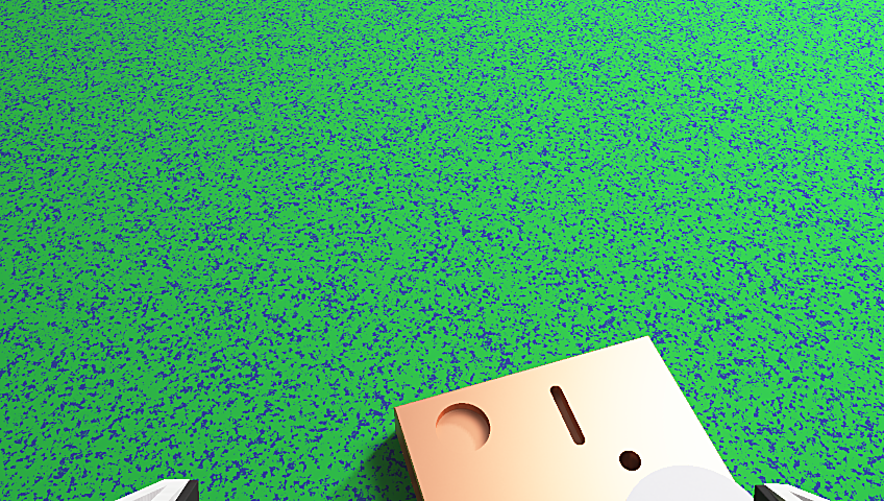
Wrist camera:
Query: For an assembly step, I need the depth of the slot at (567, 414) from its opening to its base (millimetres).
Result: 5 millimeters.
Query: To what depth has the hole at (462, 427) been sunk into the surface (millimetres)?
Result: 4 millimeters.
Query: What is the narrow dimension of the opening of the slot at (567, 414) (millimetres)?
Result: 5 millimeters.
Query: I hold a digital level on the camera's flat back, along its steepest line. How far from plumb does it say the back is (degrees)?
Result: 50°.
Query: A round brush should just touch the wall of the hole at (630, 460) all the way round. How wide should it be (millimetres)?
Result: 8 millimeters.
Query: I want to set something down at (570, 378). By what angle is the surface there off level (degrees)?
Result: 0°.
